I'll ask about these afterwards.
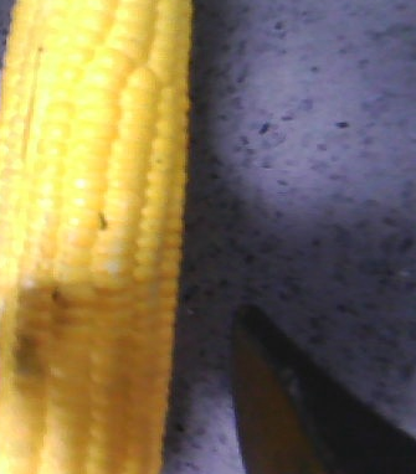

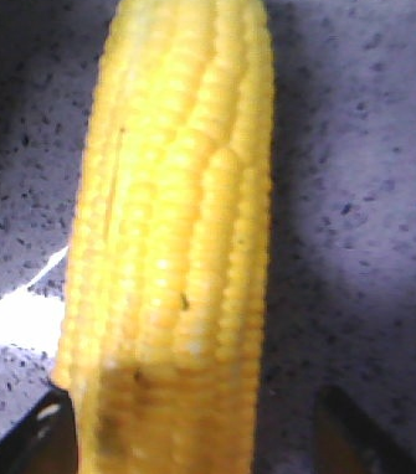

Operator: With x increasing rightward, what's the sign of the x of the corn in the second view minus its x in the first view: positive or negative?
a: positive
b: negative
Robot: a: positive
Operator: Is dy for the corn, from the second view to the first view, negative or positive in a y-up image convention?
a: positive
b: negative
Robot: a: positive
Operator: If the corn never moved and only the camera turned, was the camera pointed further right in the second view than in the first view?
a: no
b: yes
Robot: a: no
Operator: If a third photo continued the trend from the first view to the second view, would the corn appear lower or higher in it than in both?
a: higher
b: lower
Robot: b: lower
